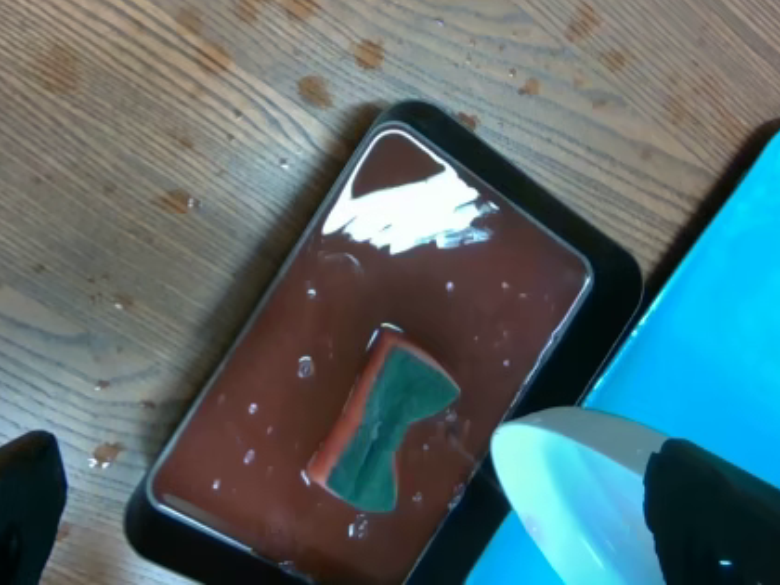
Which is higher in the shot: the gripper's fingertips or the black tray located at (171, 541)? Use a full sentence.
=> In the shot, the gripper's fingertips appear higher than the black tray located at (171, 541).
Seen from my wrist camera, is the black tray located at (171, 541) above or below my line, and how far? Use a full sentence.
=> The TCP, moving up or down in the tool frame to center on the black tray located at (171, 541), needs to go 210 mm down.
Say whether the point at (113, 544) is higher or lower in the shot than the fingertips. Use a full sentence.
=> The point at (113, 544) is lower in the shot.
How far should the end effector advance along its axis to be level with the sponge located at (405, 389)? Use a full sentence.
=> In the pointing direction, the distance still to close between the jaws and the sponge located at (405, 389) is 205 mm.
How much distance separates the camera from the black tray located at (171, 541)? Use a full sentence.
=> The black tray located at (171, 541) is at a depth of 323 mm.
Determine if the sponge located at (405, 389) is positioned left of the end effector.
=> no
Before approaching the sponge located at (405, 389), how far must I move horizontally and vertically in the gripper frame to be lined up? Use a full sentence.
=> It's 28 mm right and 150 mm down in the gripper's frame.
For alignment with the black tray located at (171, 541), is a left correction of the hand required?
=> yes
